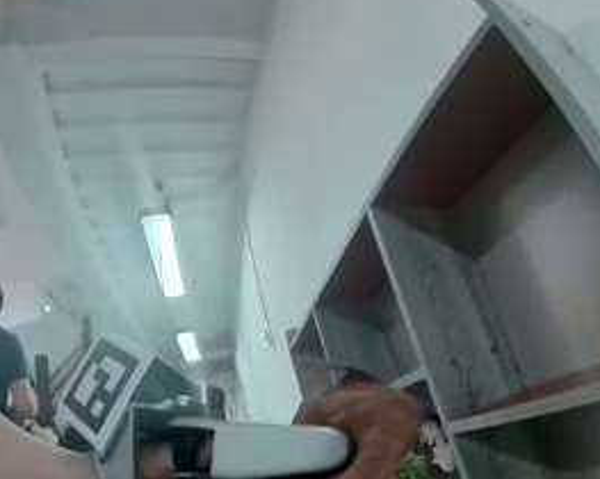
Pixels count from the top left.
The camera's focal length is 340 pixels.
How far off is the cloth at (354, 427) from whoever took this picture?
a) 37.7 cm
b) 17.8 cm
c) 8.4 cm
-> b
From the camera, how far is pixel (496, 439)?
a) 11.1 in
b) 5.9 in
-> a
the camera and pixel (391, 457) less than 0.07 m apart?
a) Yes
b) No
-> b
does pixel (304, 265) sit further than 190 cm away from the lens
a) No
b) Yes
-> a
